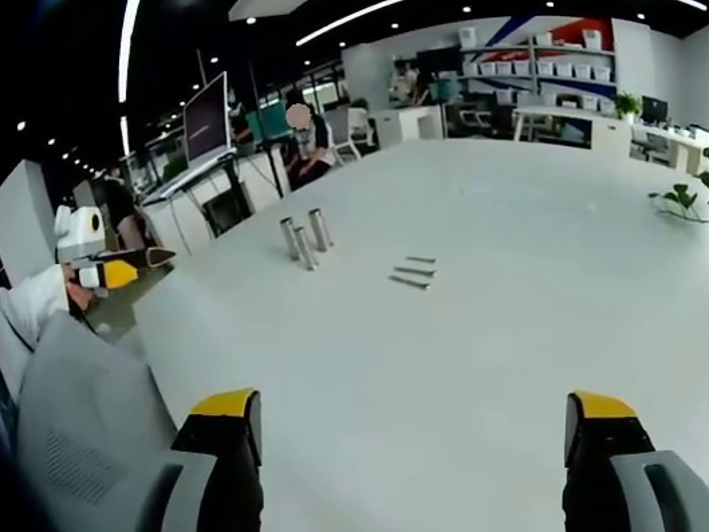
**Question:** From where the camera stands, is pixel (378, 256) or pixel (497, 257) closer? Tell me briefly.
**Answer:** Pixel (497, 257), it seems.

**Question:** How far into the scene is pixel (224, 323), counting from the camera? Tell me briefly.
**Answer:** The camera is 13.8 inches from pixel (224, 323).

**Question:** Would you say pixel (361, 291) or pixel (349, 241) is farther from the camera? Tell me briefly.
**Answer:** Pixel (349, 241) lies farther out.

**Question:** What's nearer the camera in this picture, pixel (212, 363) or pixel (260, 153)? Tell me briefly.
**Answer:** Pixel (212, 363) is the nearer one.

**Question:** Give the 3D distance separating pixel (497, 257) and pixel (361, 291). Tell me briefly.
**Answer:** I'd say 6.8 inches.

